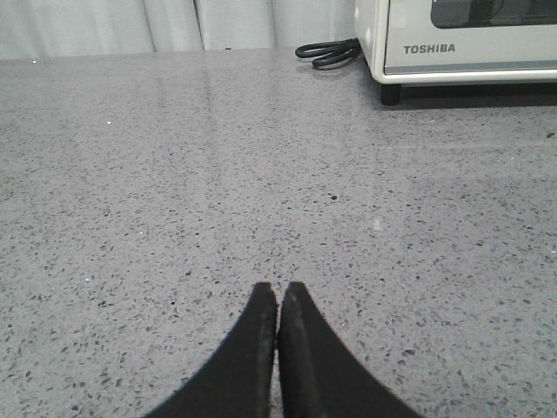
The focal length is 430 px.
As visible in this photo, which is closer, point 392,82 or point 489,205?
point 489,205

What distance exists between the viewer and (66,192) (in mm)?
296

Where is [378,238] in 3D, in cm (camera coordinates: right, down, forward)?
(5.4, 2.5, 23.3)

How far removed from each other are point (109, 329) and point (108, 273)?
0.039 metres

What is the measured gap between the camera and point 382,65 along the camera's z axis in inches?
14.50

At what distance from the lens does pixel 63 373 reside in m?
0.173

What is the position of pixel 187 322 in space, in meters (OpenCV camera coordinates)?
(-0.041, 0.058, 0.191)

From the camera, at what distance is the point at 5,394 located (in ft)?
0.544

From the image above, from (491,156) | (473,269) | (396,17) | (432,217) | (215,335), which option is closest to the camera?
(215,335)

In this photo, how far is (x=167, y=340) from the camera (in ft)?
0.601

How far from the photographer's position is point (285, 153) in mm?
328

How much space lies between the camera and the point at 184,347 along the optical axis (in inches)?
7.08

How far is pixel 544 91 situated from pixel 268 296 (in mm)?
388

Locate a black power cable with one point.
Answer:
(328, 52)

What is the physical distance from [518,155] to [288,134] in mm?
169

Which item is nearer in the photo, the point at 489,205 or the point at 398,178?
the point at 489,205

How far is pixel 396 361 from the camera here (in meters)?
0.168

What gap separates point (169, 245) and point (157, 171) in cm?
9.1
